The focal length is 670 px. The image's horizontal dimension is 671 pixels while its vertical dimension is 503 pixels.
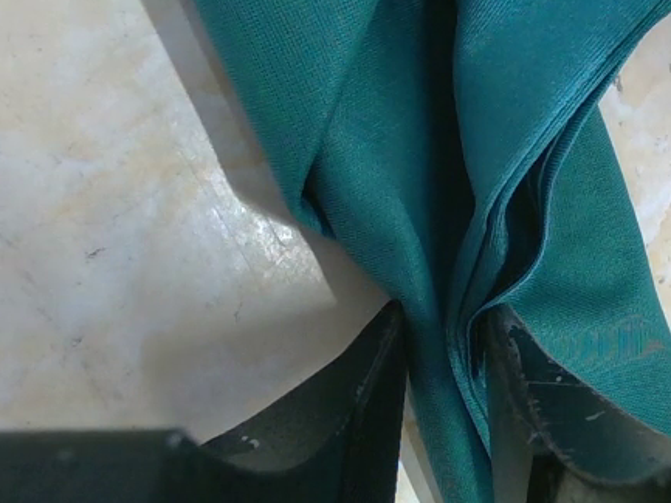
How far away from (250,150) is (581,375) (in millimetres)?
96

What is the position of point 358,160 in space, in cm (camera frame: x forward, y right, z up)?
(12.8, 0.5, 1.7)

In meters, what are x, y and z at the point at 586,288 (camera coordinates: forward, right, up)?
(0.160, 0.062, -0.009)

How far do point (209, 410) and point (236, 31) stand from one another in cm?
7.2

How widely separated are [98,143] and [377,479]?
0.245 feet

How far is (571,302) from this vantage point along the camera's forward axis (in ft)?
0.52

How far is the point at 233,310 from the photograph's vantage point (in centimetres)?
13.8

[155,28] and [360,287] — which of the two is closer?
[155,28]

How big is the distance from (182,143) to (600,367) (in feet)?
0.37

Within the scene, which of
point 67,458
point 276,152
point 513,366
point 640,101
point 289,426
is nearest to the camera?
point 67,458

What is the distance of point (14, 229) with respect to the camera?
0.394ft

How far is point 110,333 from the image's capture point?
0.421 feet

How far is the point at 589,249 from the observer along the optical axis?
161mm

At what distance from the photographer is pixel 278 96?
120mm

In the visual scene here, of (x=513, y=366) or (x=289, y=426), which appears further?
(x=513, y=366)

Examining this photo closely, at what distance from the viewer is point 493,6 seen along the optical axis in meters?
0.12

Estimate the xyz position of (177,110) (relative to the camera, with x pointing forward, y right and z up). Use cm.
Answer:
(13.0, -2.9, 2.6)

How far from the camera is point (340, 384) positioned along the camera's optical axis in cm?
9.9

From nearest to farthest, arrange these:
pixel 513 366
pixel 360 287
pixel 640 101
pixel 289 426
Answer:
pixel 289 426 < pixel 513 366 < pixel 360 287 < pixel 640 101

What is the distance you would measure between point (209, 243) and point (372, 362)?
4.4 centimetres

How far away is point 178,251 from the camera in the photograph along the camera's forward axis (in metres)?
0.13

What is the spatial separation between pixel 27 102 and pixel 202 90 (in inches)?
1.14
